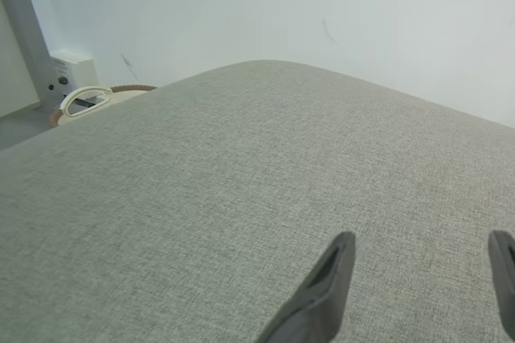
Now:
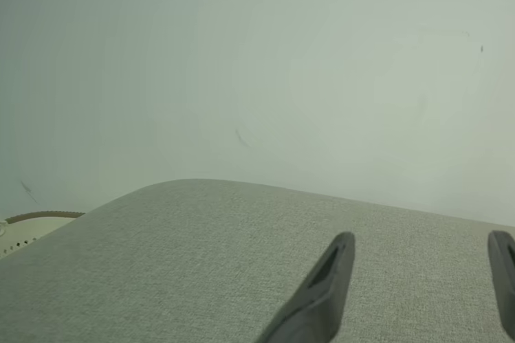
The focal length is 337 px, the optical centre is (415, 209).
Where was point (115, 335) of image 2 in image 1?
[237, 165]
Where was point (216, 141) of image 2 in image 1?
[304, 31]
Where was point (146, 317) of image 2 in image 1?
[263, 156]
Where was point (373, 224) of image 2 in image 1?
[459, 122]
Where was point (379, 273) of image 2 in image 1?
[469, 161]
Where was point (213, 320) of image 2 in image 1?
[322, 168]
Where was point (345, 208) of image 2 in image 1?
[431, 105]
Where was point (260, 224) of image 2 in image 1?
[354, 103]
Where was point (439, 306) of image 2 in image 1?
out of view
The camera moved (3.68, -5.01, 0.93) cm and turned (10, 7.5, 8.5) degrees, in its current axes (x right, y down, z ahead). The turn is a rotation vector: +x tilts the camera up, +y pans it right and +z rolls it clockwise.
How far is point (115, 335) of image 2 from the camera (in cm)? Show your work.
Match in image 1: (237, 165)
Lens distortion: too large to triangulate
Depth ≈ 20.1 cm
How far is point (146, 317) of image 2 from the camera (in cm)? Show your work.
Match in image 1: (263, 156)
Lens distortion: too large to triangulate
Depth ≈ 21.7 cm
